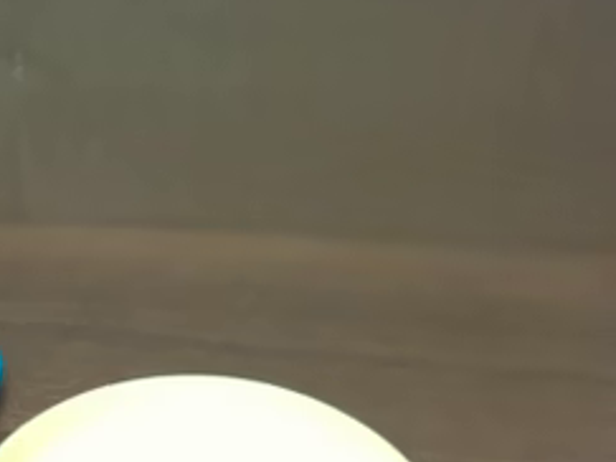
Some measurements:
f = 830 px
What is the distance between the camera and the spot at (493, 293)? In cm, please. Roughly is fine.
58 centimeters
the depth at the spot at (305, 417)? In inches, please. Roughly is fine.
15 inches
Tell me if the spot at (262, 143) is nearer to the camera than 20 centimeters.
No
